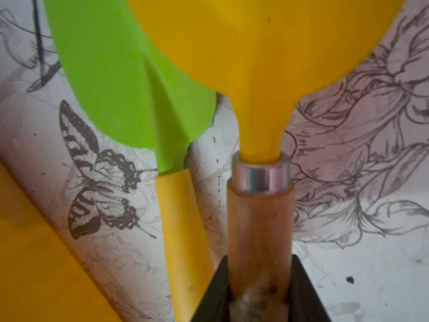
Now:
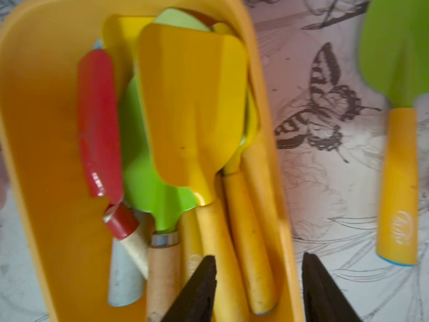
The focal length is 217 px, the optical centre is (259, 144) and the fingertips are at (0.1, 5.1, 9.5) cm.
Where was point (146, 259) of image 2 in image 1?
out of view
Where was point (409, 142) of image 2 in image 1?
[178, 230]
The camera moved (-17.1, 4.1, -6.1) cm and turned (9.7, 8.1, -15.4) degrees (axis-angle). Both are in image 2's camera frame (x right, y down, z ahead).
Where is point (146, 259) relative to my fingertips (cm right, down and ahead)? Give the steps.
Same point in image 1: out of view, so can't triangulate
Depth ≈ 16.5 cm
Right of the camera ≈ -8.7 cm
Down from the camera ≈ 8.2 cm
Offset = (right, down, depth) - fingertips = (-8.7, 8.2, 16.5) - (0.1, 5.1, 9.5) = (-8.8, 3.1, 7.0) cm
Is that point where the fingertips would close? no
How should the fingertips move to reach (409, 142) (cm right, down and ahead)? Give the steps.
Same point in image 1: (178, 230)
Lens distortion: small
With the camera's turn undone = (178, 230) rotated by (-9.7, -8.1, 15.4) degrees = (103, 250)
Parallax in x = 103 - 409 = -306 px
Pixels from centre = 103 - 259 = -156 px
Depth = (focal length × move right - pixels from centre × move ahead) / parallax = (217 × (-17.1) - (-156) × (-6.1)) / (-306) = (-3710.7 - 951.6) / (-306) = -4662.3 / (-306) = 15.2 cm
Right of the camera = (x - centre x) × depth / focal length = (409 - 259) × 15.2 / 217 = 10.5 cm
Down from the camera = (y - centre y) × depth / focal length = (142 - 144) × 15.2 / 217 = -0.1 cm
Offset = (right, down, depth) - fingertips = (10.5, -0.1, 15.2) - (0.1, 5.1, 9.5) = (10.4, -5.2, 5.7) cm
Is that point where the fingertips would close? no
